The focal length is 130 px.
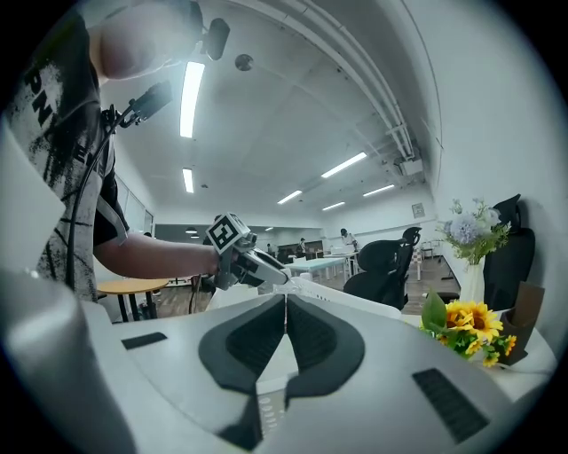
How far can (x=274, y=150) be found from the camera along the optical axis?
3286 mm

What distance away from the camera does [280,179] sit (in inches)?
189.91

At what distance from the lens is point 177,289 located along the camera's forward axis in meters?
3.337

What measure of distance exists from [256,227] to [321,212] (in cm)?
321.0

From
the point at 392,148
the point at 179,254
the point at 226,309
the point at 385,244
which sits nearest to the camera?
the point at 226,309

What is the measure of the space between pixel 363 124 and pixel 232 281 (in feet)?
12.187

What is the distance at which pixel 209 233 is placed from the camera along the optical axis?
256 millimetres

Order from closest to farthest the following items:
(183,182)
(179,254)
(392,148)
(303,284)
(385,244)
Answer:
1. (179,254)
2. (303,284)
3. (385,244)
4. (392,148)
5. (183,182)

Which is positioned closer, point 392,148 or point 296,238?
point 392,148

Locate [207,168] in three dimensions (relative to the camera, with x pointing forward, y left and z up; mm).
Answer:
(3584, 2408, 1806)

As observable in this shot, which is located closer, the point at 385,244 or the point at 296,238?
the point at 385,244

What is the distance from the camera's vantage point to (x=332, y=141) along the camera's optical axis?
303.2cm

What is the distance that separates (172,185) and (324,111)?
5248 millimetres

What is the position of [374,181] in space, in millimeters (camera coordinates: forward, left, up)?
(4794, -3638, 1875)

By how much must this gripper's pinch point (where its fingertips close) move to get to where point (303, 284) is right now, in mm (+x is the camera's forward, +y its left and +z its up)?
(292, -61, -127)

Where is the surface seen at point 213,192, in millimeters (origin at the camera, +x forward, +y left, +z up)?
(4979, 2934, 1379)

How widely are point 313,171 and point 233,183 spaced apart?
2.942m

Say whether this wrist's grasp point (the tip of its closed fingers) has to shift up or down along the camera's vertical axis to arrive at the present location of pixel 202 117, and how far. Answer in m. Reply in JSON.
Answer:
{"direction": "up", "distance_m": 2.221}

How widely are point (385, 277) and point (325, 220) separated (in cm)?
624.2

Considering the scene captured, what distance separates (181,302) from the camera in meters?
2.380

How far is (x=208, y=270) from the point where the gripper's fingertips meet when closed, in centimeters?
24.2

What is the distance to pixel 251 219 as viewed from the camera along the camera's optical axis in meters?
5.354

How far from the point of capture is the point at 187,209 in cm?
434.7

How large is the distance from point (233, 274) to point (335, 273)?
15.665ft

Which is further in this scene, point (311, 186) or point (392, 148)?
point (311, 186)

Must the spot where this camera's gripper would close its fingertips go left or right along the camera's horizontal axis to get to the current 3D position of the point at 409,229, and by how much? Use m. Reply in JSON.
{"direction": "right", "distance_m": 1.162}

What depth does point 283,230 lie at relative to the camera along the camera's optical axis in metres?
5.838
